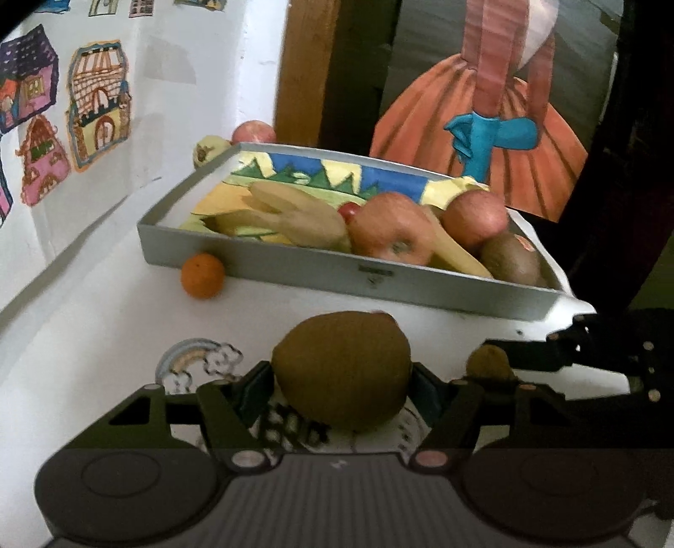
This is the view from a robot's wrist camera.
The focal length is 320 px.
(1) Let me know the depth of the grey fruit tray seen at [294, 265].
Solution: Roughly 8.1 inches
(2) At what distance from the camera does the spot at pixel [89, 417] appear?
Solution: Roughly 4.5 inches
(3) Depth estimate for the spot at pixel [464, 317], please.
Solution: Roughly 8.8 inches
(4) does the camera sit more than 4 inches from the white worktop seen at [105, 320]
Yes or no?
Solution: Yes
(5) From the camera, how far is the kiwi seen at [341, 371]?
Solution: Roughly 5.1 inches
